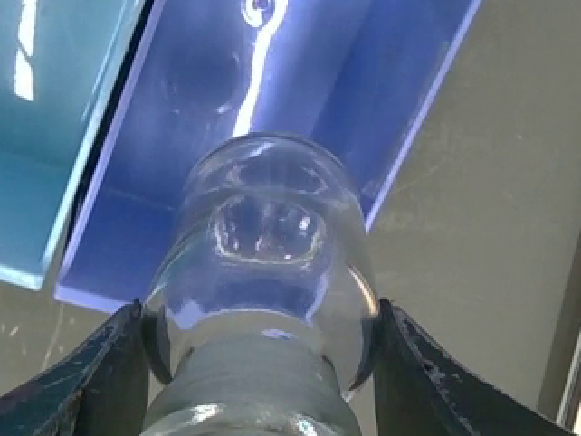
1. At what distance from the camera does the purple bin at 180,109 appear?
24.4 centimeters.
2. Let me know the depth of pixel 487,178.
27.5 centimeters.
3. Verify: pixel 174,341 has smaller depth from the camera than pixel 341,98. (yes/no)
Yes.
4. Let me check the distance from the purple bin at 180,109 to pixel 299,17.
5.1 centimeters.
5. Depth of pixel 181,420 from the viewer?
9.8 centimeters.
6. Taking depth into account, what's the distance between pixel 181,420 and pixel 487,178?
20.4 centimeters.
